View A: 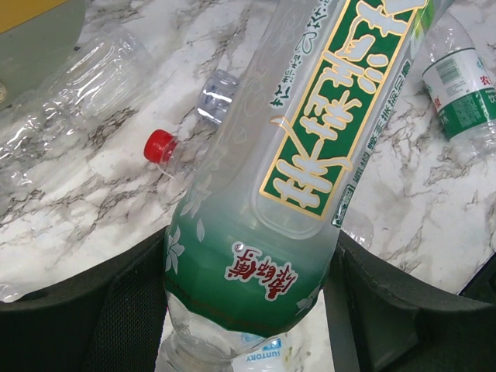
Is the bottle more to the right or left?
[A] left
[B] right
B
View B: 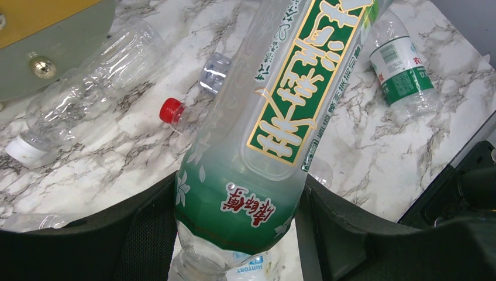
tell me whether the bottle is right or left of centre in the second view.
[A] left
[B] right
B
